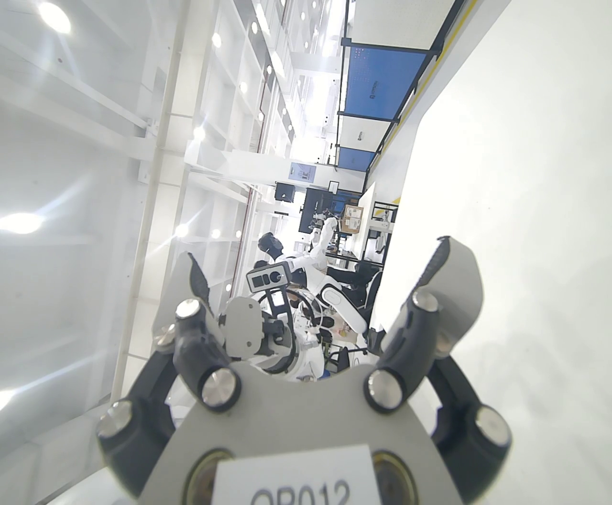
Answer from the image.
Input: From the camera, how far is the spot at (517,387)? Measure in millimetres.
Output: 182 millimetres or so.
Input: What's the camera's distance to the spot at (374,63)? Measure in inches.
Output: Depth: 91.8 inches.
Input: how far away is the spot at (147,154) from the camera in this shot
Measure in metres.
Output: The camera is 2.970 metres from the spot at (147,154).
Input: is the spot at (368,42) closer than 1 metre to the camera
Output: No.
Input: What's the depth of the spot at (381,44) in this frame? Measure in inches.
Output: The depth is 83.9 inches.
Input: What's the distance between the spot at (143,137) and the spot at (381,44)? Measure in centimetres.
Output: Somewhere around 331.9 centimetres.
